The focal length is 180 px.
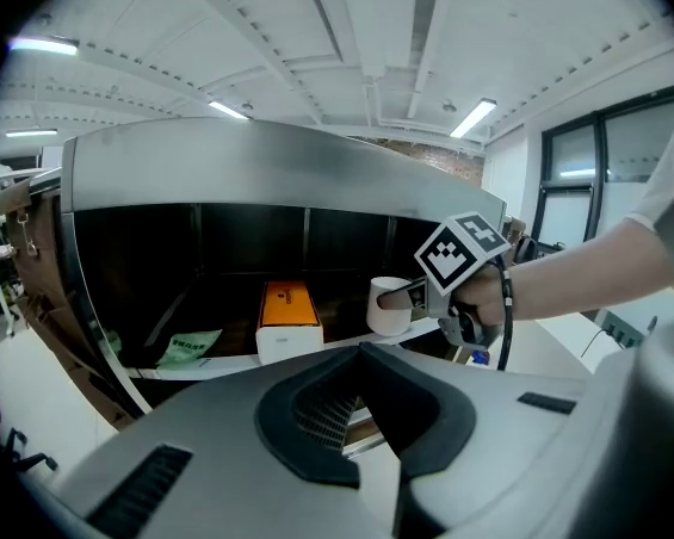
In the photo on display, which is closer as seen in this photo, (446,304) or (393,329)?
(446,304)

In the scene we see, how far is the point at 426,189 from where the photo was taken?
8.28 inches

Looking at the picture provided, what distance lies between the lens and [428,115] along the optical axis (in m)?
2.27

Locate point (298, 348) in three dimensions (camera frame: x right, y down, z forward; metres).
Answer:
(-0.056, 0.115, 0.250)

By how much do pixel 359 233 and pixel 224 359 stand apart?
594 millimetres

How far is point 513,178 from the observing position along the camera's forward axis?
182.4cm

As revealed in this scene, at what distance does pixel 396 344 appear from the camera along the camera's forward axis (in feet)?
1.11

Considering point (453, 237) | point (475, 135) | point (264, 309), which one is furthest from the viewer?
point (475, 135)

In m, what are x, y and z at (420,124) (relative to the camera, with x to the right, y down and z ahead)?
(1.436, -2.592, 2.428)

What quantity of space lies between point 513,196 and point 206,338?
3543mm

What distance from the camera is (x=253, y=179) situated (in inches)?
5.69

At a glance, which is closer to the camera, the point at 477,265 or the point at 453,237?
the point at 477,265

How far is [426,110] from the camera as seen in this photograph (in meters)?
2.14

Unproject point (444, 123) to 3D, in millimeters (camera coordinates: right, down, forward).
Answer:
(1918, -2697, 2359)

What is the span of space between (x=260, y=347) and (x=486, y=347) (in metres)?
0.30

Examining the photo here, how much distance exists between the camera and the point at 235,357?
0.25m

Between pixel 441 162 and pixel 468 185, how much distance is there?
12.690ft

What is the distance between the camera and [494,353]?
112.3 centimetres

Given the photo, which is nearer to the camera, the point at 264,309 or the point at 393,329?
the point at 264,309

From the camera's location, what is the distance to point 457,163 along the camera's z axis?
2858 millimetres

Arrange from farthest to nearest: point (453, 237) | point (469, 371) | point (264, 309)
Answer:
point (264, 309)
point (453, 237)
point (469, 371)

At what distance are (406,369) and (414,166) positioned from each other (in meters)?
0.22

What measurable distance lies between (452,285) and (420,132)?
13.110 feet
